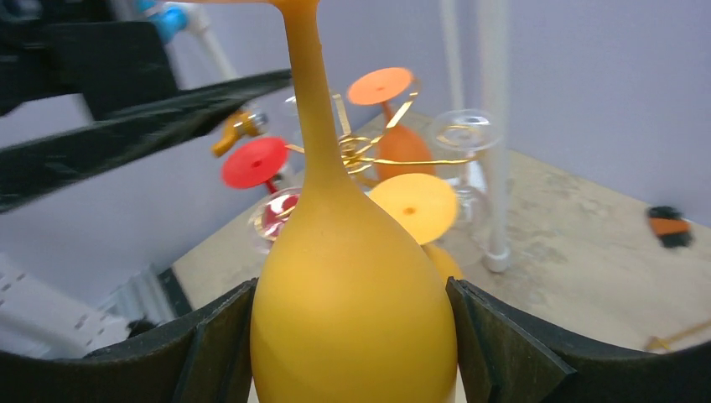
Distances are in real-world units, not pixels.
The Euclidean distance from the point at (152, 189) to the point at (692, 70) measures 91.4 centimetres.
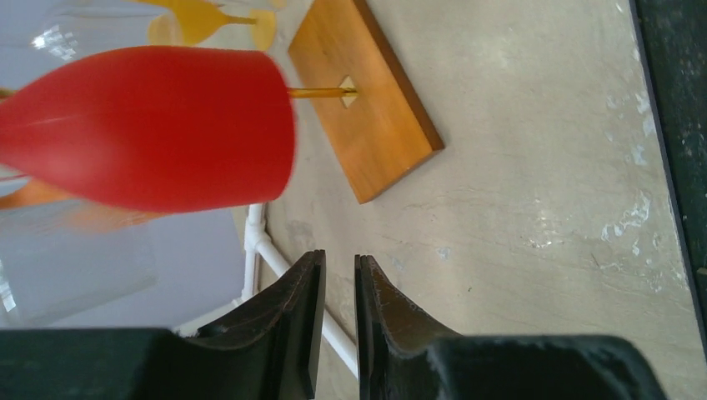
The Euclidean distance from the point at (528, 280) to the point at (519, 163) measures 9.6 centimetres.
